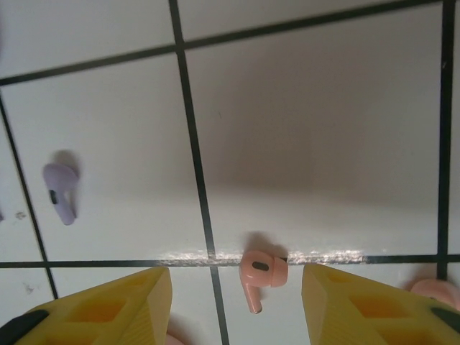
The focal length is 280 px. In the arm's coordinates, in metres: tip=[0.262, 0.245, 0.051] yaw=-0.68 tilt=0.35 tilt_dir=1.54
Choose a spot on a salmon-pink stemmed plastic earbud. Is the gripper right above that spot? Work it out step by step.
Salmon-pink stemmed plastic earbud: pixel (262, 269)
Spot straight below the gripper: (254, 233)
Error right in the image: about 0.005 m
Error up in the image: about -0.014 m
Image right, in the arm's axes = (cos(yaw), sin(yaw)) = (cos(-0.68), sin(-0.68)) = (0.778, -0.629)
Image up, in the arm's axes = (-sin(yaw), cos(yaw)) = (0.629, 0.778)
Move = error right * image right + error up * image up = 0.005 * (0.778, -0.629) + (-0.014) * (0.629, 0.778) = (-0.005, -0.014) m
Goal = tip + move = (0.262, 0.245) + (-0.005, -0.014) = (0.257, 0.231) m
Length of the move = sqrt((-0.005)^2 + (-0.014)^2) = 0.015 m
Lined up (within 0.02 m)? 0.015 < 0.02, so yes
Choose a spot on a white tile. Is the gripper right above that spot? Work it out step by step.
White tile: pixel (318, 121)
Spot straight below the gripper: (254, 233)
Error right in the image: about 0.027 m
Error up in the image: about 0.050 m
Image right, in the arm's axes = (cos(yaw), sin(yaw)) = (cos(-0.68), sin(-0.68)) = (0.778, -0.629)
Image up, in the arm's axes = (-sin(yaw), cos(yaw)) = (0.629, 0.778)
Move = error right * image right + error up * image up = 0.027 * (0.778, -0.629) + 0.050 * (0.629, 0.778) = (0.052, 0.022) m
Goal = tip + move = (0.262, 0.245) + (0.052, 0.022) = (0.314, 0.267) m
Length of the move = sqrt(0.052^2 + 0.022^2) = 0.056 m
Lined up (within 0.02 m)? 0.056 >= 0.02, so no
